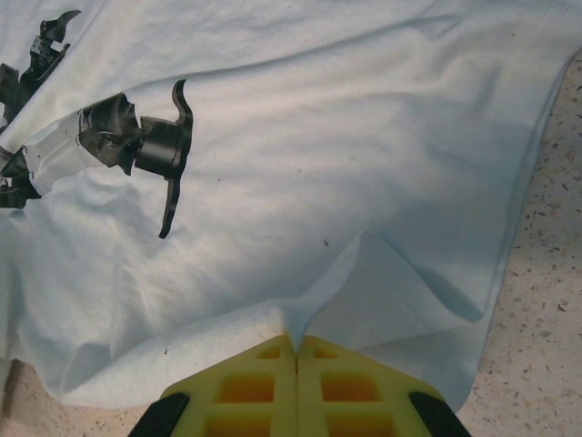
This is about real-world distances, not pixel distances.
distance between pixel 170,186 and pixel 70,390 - 155 mm
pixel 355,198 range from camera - 192 mm
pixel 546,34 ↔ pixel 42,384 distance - 411 mm
